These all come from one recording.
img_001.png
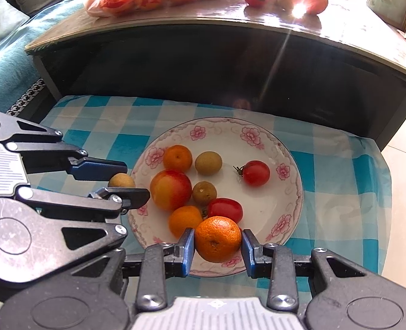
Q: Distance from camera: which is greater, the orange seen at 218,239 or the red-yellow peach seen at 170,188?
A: the red-yellow peach
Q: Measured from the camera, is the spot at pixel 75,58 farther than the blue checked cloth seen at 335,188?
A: yes
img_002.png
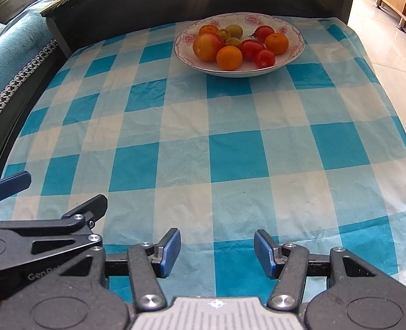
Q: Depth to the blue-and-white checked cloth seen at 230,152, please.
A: roughly 8.2 inches
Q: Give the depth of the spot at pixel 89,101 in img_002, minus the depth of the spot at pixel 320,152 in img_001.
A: 1.7 inches
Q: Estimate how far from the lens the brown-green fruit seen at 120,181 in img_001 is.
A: roughly 6.4 inches
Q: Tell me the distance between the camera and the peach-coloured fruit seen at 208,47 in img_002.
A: roughly 10.1 inches
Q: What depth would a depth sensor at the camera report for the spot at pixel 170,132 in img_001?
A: roughly 10.1 inches
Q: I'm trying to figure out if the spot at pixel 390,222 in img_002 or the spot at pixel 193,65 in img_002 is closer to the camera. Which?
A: the spot at pixel 390,222 in img_002
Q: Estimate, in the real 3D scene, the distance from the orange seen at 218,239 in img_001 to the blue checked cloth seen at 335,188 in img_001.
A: roughly 6.7 inches
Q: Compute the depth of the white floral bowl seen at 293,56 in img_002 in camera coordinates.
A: roughly 8.9 inches
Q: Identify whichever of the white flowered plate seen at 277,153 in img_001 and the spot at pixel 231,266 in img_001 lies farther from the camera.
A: the white flowered plate seen at 277,153 in img_001
